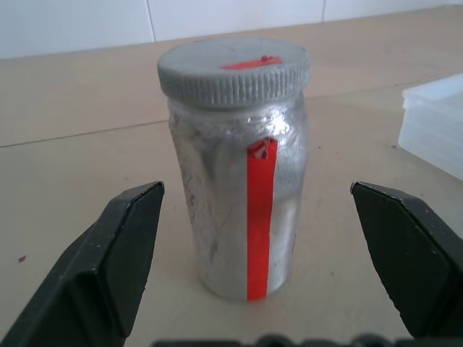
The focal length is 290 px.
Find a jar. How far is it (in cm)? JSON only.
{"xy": [239, 181], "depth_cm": 10.0}
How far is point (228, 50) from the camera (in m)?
0.102
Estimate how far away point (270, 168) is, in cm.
9.8
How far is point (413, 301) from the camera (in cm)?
7.0
